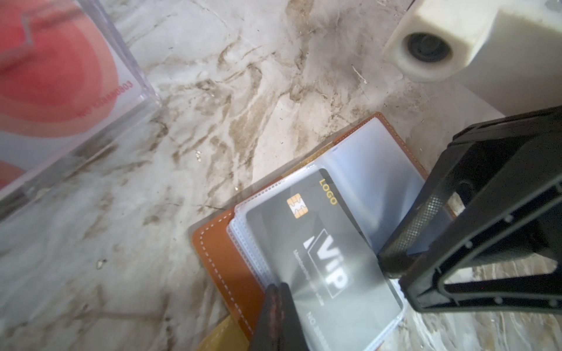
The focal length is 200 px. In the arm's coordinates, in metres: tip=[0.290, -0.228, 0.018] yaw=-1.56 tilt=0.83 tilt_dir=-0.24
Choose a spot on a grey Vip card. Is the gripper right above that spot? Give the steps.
Grey Vip card: pixel (319, 255)
Going straight down, the gripper lands at: (270, 295)
Offset right in the picture ≈ 0.023 m
Offset up in the picture ≈ 0.019 m
Picture right, in the arm's axes = (cos(yaw), sin(yaw)) = (cos(-1.56), sin(-1.56)) = (0.011, -1.000)
Picture up, in the arm's axes = (-sin(yaw), cos(yaw)) = (1.000, 0.011)
Move = offset right * picture right + offset up * picture up = 0.023 * (0.011, -1.000) + 0.019 * (1.000, 0.011) = (0.019, -0.023) m
Target = tip + move = (0.290, -0.228) + (0.019, -0.023) = (0.309, -0.251) m
Length of the move = sqrt(0.019^2 + (-0.023)^2) = 0.030 m
Lined up (within 0.02 m)? 0.030 >= 0.02, so no
